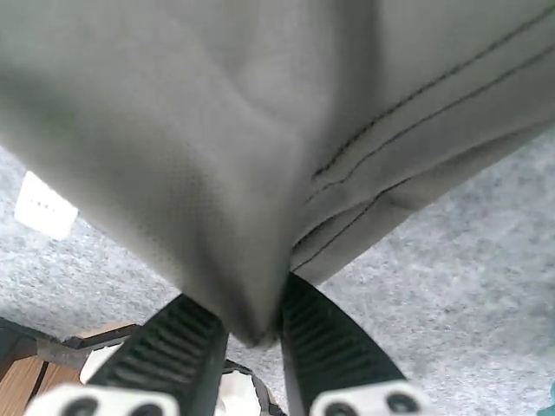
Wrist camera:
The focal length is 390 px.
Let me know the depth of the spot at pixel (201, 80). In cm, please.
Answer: 10.3 centimetres.
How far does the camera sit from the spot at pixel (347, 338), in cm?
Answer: 9.4 centimetres.
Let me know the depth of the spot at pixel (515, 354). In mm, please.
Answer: 170 millimetres.
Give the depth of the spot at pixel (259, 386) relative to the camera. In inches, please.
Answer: 9.1 inches.
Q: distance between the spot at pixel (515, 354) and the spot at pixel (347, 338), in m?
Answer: 0.120 metres.
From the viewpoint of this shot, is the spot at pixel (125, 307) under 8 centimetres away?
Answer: No.
